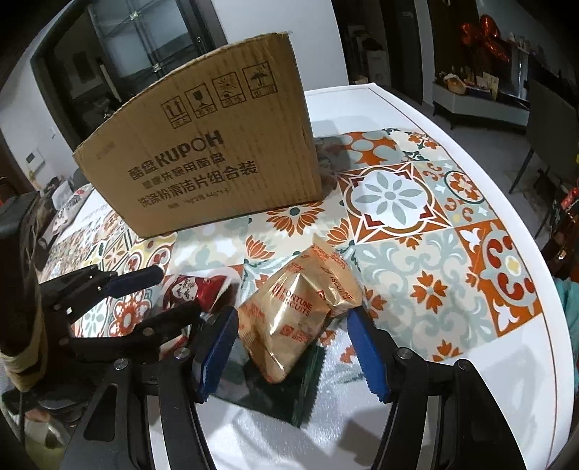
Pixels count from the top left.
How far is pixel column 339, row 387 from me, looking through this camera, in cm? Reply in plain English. Looking through the camera, pixel column 339, row 387 is about 11.5 cm away.
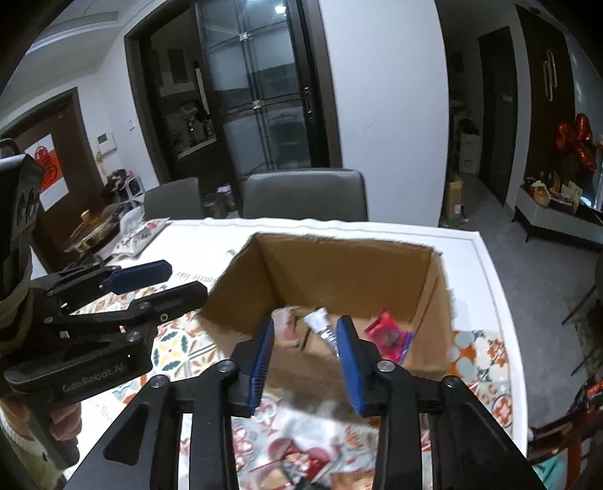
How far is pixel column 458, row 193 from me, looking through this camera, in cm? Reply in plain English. Looking through the camera, pixel column 458, row 193 is about 112.6 cm away.
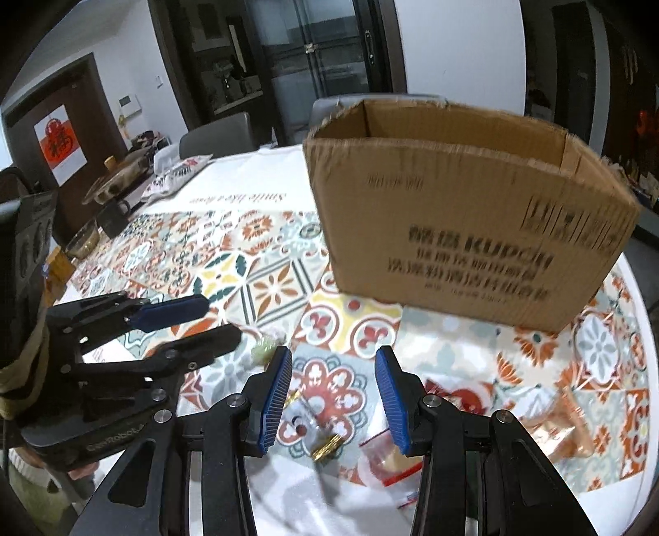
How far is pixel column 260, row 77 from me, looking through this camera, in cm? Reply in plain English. Looking through the camera, pixel column 260, row 77 is about 113.2 cm away.
